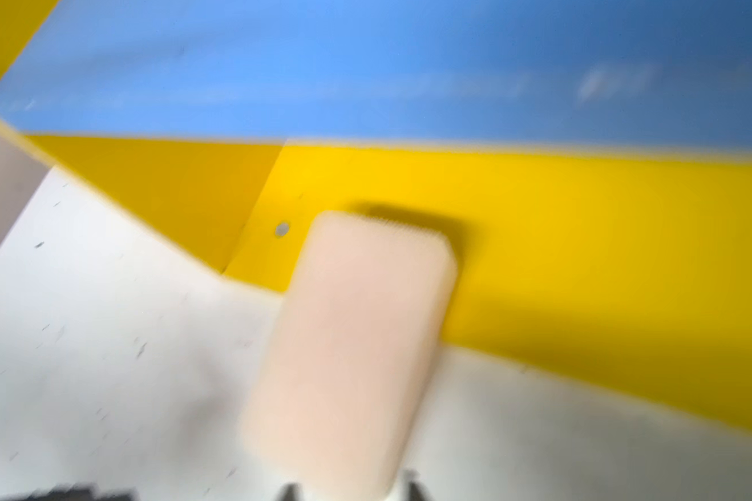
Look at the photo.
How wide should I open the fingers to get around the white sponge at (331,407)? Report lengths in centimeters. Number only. 7.4
